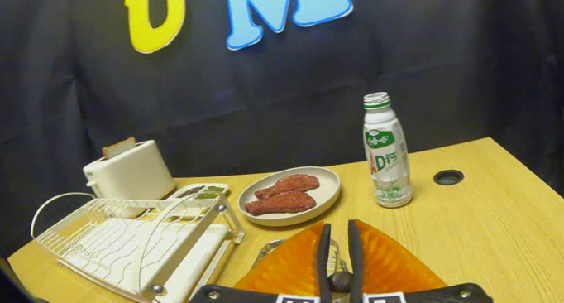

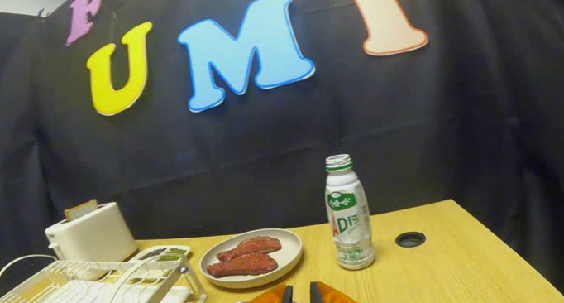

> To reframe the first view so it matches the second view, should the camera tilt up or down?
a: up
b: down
a
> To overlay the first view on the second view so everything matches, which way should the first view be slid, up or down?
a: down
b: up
a
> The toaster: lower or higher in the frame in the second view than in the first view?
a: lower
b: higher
a
